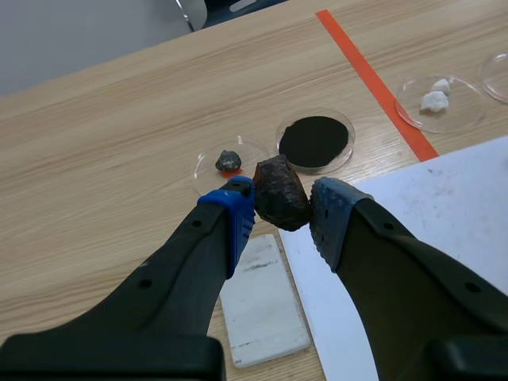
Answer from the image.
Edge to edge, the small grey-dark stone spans 3 cm.
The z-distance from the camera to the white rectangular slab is 26 cm.
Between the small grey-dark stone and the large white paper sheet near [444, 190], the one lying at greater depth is the small grey-dark stone.
